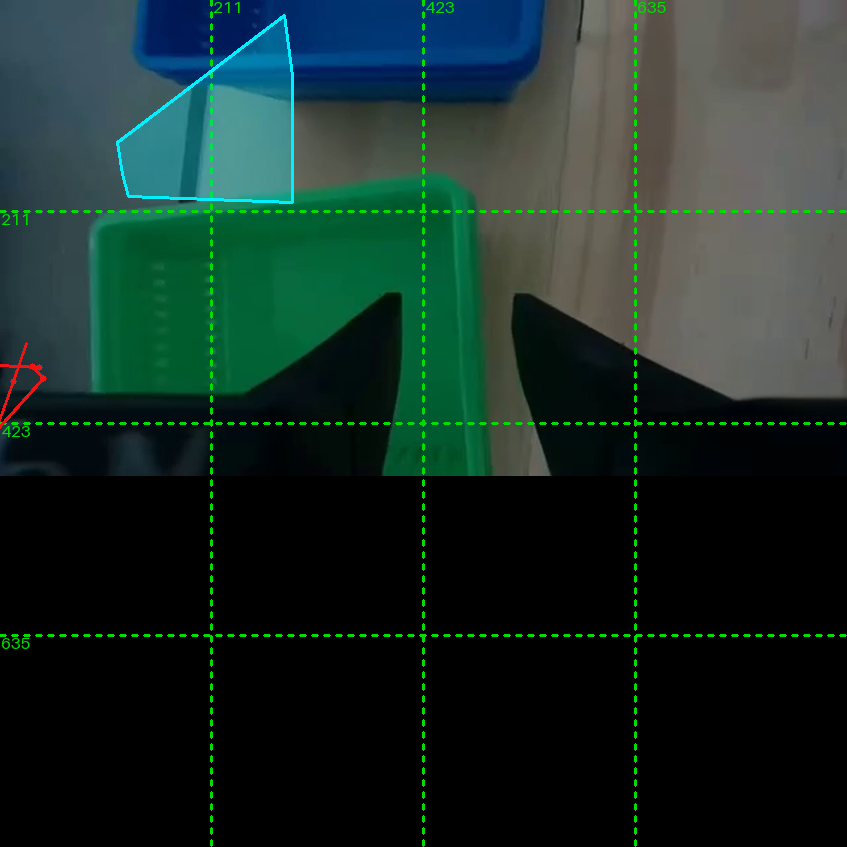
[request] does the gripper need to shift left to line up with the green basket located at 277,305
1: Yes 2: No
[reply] 1
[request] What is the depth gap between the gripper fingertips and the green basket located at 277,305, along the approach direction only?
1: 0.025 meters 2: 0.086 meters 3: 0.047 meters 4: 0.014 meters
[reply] 2
